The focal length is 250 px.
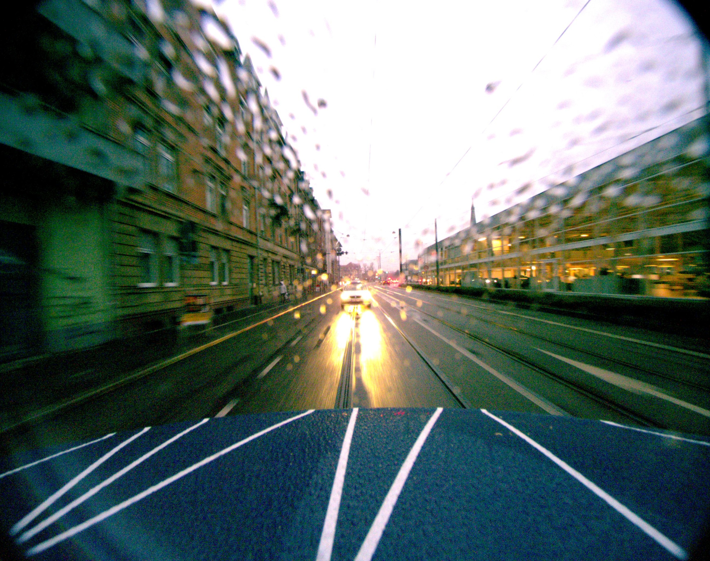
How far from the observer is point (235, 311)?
13881 mm

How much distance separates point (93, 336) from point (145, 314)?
1.61 meters

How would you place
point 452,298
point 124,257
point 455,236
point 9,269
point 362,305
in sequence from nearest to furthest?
point 9,269
point 124,257
point 362,305
point 452,298
point 455,236

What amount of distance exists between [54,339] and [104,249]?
248 centimetres

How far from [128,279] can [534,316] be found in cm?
1438

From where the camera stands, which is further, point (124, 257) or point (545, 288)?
point (545, 288)

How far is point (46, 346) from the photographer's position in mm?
5534

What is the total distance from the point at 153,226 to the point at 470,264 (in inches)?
1113

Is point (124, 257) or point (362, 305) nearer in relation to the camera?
point (124, 257)

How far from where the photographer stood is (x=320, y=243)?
47695mm

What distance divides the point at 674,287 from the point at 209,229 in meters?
33.7

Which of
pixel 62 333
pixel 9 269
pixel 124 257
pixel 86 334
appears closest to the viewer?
pixel 9 269

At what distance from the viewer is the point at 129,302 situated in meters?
7.55

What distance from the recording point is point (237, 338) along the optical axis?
8143mm

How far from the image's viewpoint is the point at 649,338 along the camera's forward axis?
250 inches

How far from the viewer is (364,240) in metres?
24.8

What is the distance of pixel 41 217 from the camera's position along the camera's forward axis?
18.1 feet

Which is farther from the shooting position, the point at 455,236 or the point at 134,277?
the point at 455,236

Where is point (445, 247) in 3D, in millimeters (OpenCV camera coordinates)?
(13793, -5518, 38621)

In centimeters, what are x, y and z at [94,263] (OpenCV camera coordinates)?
(-693, -53, 660)

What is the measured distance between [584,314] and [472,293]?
9041 mm

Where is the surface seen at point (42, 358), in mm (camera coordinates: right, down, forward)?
(-6859, 1635, 5448)

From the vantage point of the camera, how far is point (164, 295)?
8926 millimetres
